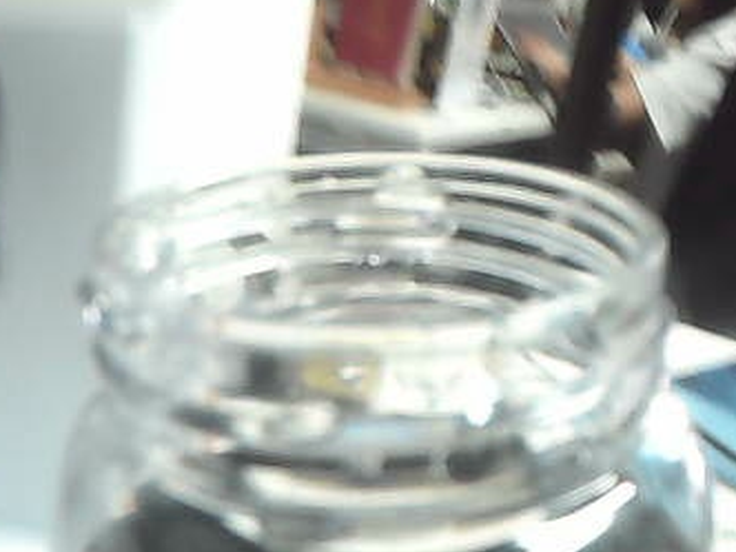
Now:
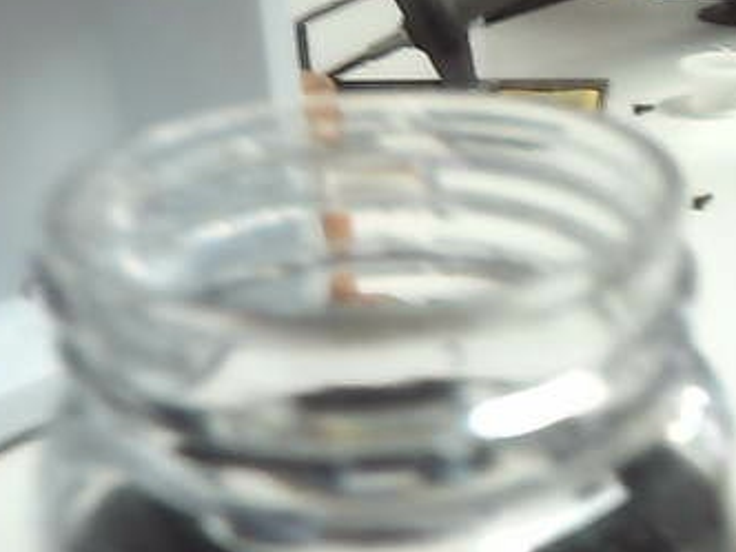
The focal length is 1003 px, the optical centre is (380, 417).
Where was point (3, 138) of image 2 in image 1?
out of view
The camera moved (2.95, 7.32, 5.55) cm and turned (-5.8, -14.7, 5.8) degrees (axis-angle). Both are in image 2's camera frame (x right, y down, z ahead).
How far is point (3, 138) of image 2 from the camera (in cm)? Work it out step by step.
In image 1: out of view, so can't triangulate
Depth ≈ 28.7 cm
